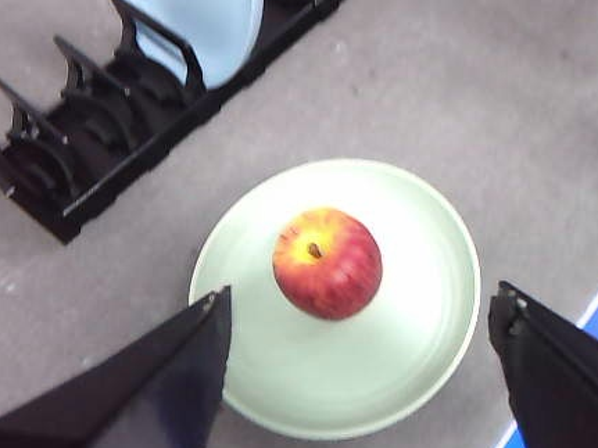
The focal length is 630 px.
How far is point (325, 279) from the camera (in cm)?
41.7
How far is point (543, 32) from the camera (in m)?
0.57
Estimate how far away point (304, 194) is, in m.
0.49
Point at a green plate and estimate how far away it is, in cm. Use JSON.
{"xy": [307, 377], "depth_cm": 42.5}
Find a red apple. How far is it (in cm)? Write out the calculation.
Pixel: (326, 257)
Endpoints: (278, 239), (376, 288)
Span in the image = sqrt((376 - 278)^2 + (288 - 239)^2) = 110 px
Physical span ≈ 7.7 cm
Distance from the camera = focal length * physical span / span in the image = 630 * 7.7 / 110 = 44.1 cm
